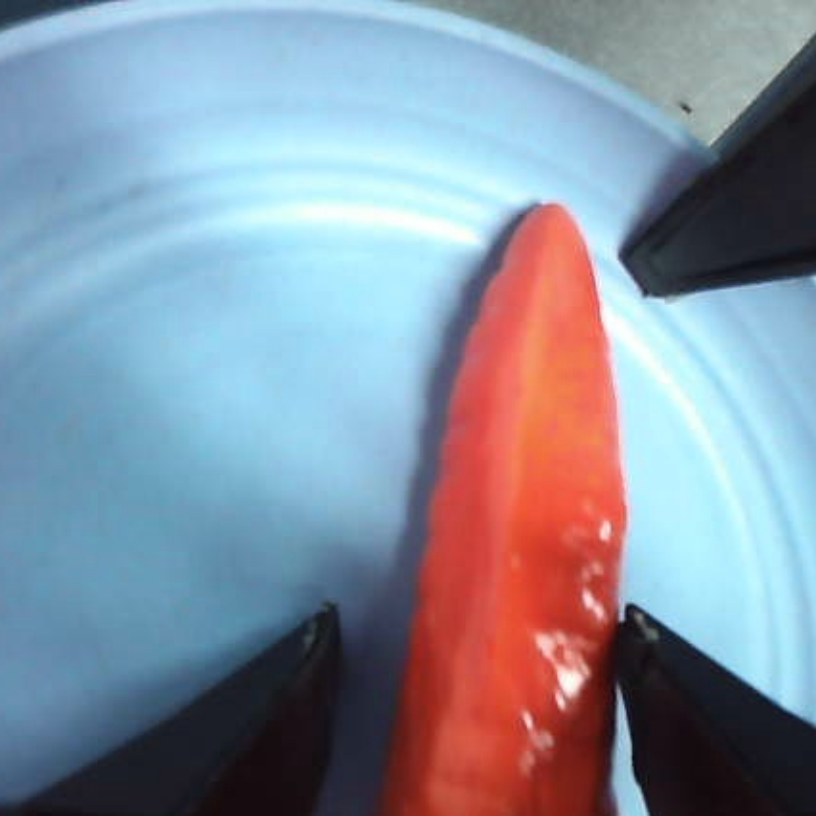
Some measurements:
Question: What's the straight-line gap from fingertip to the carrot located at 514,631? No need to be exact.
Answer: Something like 1 cm.

